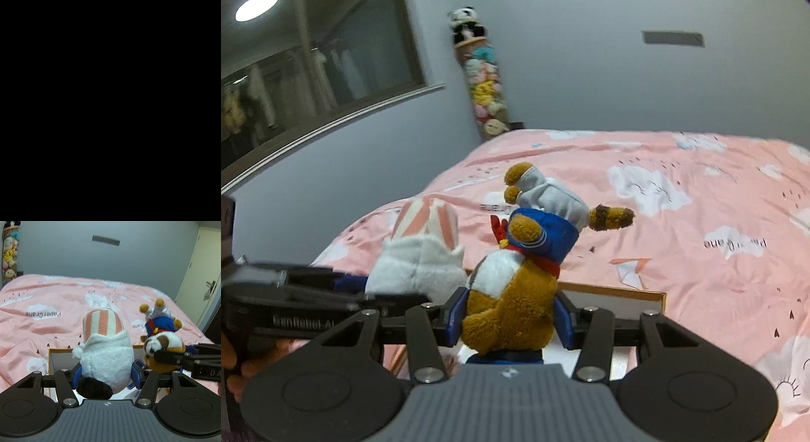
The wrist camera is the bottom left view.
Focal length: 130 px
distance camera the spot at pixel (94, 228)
124.2cm
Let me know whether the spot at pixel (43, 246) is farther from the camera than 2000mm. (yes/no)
no
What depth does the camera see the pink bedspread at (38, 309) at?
49.0cm
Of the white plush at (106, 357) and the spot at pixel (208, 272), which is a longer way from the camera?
the spot at pixel (208, 272)
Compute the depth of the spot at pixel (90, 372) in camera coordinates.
12.3cm
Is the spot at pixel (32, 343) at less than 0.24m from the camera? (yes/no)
no
